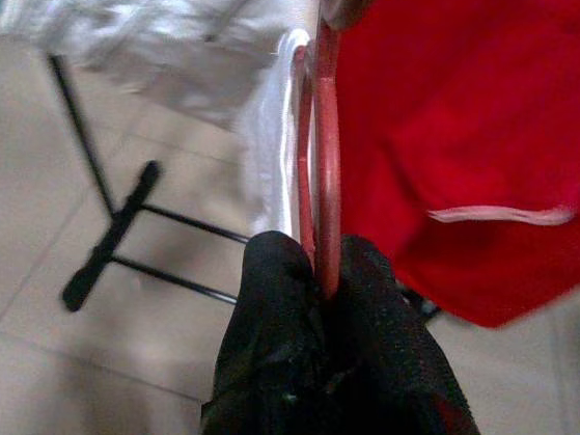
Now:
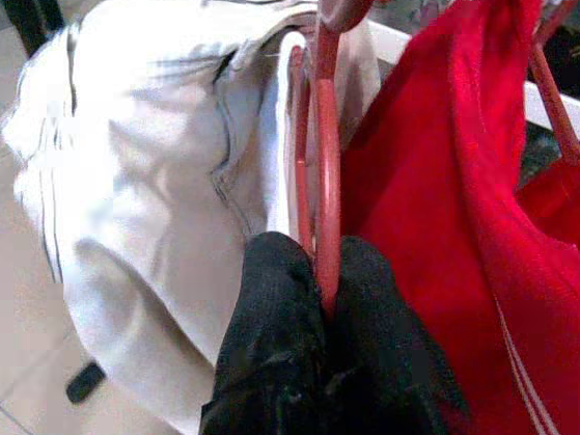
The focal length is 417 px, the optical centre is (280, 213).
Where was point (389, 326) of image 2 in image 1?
on the gripper
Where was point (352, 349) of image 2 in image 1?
on the gripper
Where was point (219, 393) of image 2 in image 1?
on the gripper
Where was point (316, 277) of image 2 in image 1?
on the gripper
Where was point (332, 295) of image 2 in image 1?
on the gripper
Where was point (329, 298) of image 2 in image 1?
on the gripper
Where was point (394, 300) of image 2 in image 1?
on the gripper
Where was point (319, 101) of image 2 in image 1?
on the gripper
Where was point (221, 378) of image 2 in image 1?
on the gripper
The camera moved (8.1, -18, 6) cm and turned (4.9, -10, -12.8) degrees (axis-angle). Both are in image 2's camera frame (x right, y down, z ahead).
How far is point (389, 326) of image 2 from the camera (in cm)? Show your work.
Same point in image 1: it moves with the camera, so can't triangulate
Depth by eye ≈ 6.5 cm
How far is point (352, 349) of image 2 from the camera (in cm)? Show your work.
Same point in image 1: it moves with the camera, so can't triangulate
Depth by eye ≈ 6.4 cm
